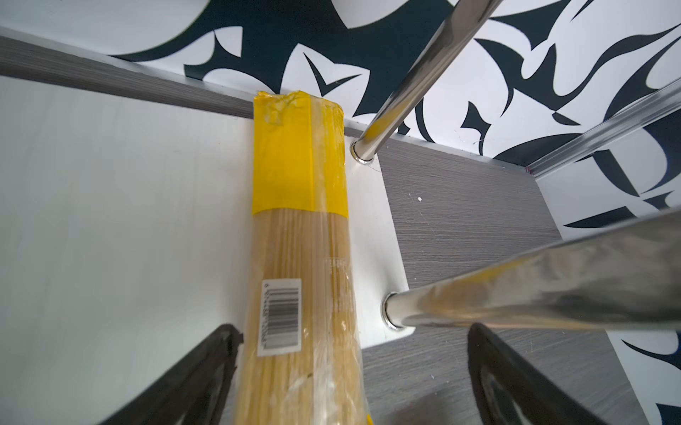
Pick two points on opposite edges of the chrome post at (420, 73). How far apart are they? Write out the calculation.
True size ≈ 2.2 cm
Edge pixels: (411, 66), (433, 83)
Apparent size = √((433 - 411)² + (83 - 66)²) = 28 px
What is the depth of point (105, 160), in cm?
16.2
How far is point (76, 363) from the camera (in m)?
0.122
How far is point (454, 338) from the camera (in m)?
0.310
